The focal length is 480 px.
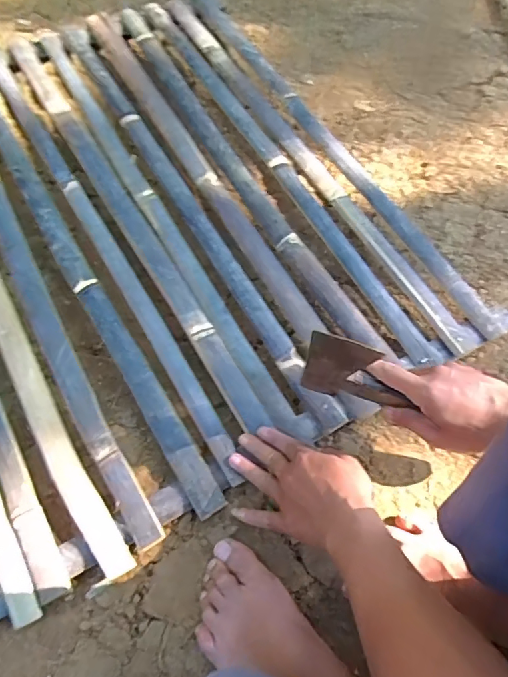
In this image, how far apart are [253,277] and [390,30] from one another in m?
0.70

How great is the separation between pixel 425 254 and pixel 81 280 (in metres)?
0.49

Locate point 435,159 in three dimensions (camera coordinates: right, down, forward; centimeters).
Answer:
(30.9, -30.6, 82.1)

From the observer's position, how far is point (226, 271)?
672 millimetres

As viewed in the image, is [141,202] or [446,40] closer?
[141,202]

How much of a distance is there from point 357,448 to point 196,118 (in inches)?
23.48

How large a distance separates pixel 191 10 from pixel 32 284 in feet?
2.31

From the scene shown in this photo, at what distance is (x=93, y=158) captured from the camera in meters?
0.77

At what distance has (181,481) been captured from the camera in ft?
1.76

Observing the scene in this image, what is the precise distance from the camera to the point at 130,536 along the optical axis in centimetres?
51.9

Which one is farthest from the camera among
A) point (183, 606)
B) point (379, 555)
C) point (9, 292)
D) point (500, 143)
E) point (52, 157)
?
point (500, 143)

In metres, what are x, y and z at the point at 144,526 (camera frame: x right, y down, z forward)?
(-0.118, 0.202, 0.517)

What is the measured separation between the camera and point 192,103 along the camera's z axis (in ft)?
2.70

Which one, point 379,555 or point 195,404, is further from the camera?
point 195,404

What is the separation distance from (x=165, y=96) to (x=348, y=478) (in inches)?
28.56

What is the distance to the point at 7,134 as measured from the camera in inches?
30.65

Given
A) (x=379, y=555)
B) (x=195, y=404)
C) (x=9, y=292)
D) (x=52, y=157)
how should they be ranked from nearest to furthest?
(x=379, y=555) → (x=195, y=404) → (x=9, y=292) → (x=52, y=157)

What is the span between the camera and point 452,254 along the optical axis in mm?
719

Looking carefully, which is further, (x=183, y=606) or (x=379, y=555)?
(x=183, y=606)

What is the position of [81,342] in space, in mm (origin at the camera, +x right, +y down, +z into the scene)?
(-237, 5, 662)

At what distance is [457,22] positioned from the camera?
39.47 inches

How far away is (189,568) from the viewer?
521 millimetres

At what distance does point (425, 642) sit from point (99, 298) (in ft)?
1.73
